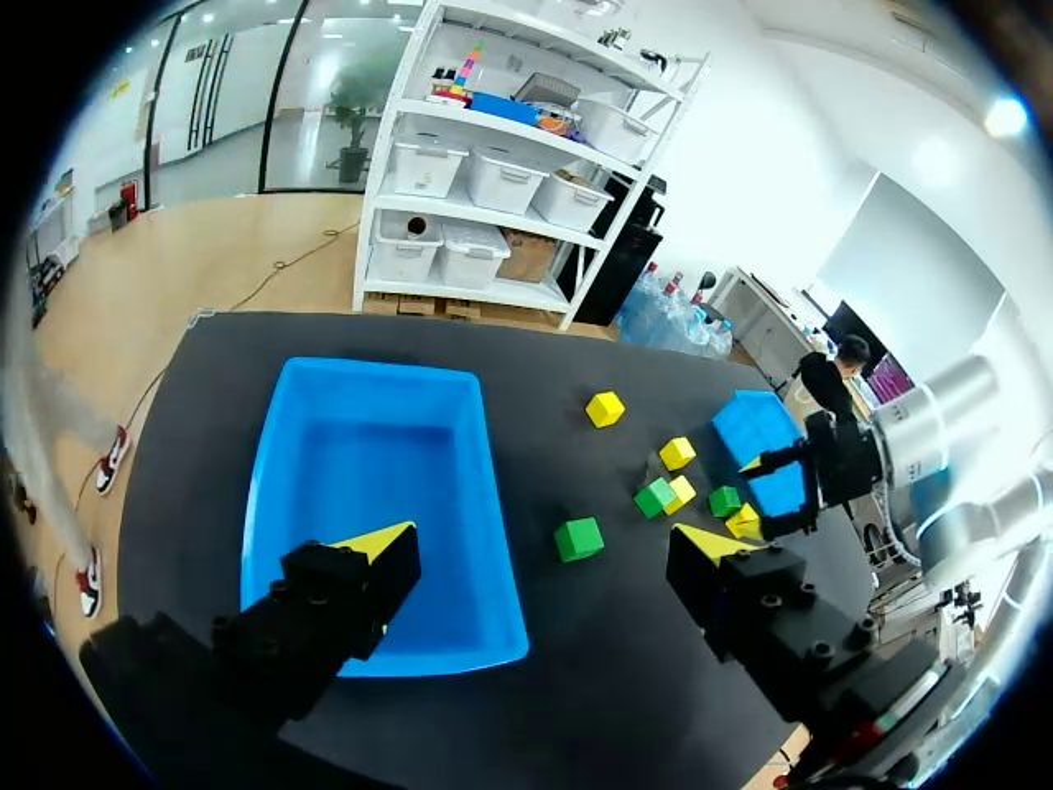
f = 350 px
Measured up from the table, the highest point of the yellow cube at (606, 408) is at 2.9 centimetres.
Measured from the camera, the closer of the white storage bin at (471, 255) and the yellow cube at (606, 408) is the yellow cube.
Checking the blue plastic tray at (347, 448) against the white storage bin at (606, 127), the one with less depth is the blue plastic tray.
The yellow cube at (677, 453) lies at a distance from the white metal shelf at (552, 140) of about 127.4 centimetres.
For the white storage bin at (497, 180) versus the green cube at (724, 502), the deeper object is the white storage bin.
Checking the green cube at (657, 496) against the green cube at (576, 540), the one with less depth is the green cube at (576, 540).
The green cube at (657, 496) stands 2.9 centimetres high.
